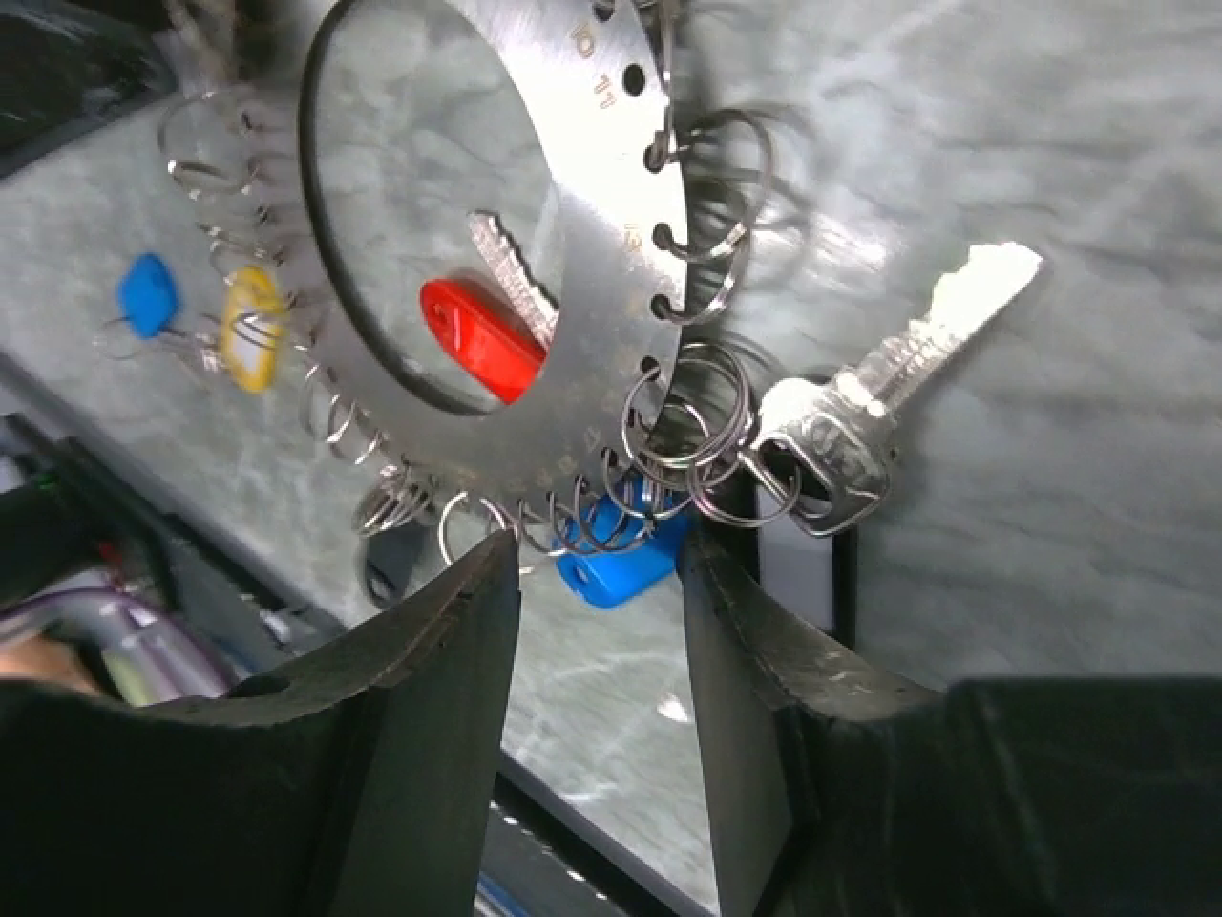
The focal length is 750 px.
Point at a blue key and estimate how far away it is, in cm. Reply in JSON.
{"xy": [146, 295], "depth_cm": 26.8}
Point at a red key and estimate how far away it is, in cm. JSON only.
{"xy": [503, 358], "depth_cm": 15.8}
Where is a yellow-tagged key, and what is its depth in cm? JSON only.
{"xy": [252, 325], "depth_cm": 22.8}
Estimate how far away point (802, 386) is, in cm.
11.8
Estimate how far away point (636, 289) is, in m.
0.127
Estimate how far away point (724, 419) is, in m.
0.135
